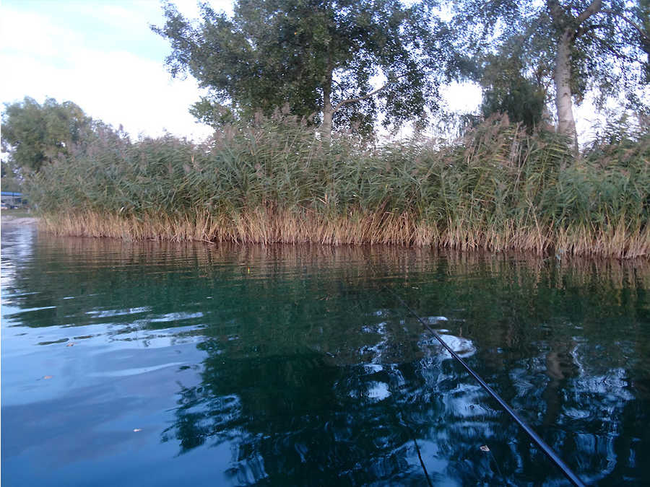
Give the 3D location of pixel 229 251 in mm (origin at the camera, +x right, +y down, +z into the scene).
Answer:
(-1722, 143, 9008)

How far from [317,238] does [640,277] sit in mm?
5599

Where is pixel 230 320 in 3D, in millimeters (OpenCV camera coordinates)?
(-741, 603, 3906)

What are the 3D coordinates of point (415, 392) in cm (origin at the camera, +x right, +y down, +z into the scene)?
(45, 75, 250)

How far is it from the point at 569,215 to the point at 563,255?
2.22ft

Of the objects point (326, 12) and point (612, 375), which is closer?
point (612, 375)

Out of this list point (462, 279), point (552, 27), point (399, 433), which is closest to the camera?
point (399, 433)

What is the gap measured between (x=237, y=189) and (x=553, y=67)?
1014 cm

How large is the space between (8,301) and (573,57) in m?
14.1

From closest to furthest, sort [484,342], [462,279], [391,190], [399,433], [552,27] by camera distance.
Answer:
[399,433] < [484,342] < [462,279] < [391,190] < [552,27]

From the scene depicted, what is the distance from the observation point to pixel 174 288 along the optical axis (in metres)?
5.24

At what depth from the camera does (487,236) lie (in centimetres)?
904

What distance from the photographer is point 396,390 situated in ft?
8.31

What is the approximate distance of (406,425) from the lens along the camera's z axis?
2182 mm

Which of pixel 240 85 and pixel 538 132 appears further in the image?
pixel 240 85

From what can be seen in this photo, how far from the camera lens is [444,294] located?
16.1 feet

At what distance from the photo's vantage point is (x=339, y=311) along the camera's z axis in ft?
13.7

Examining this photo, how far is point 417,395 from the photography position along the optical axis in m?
2.48

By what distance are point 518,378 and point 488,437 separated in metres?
0.70

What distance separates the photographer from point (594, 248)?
27.5 ft

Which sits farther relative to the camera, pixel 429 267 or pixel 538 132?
pixel 538 132

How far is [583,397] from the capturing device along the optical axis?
2.45 m

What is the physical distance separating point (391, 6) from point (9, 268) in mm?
12909
